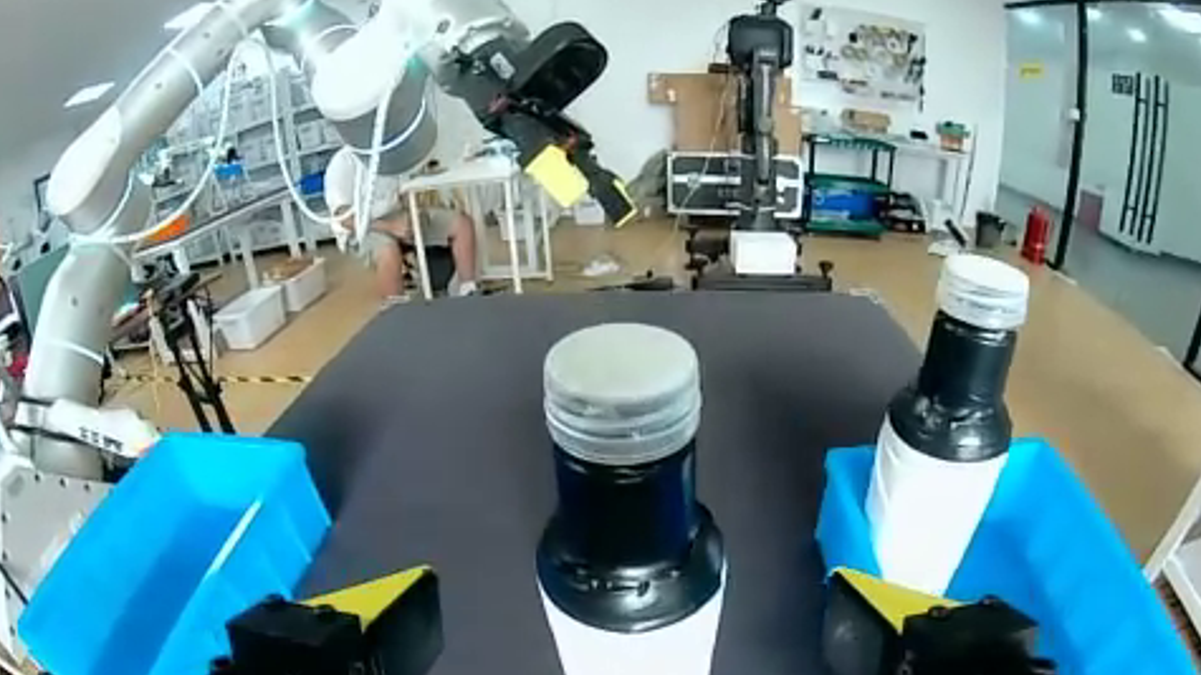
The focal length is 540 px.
Hey, how wide's the cap @ (620, 380)? approximately 3.7 cm
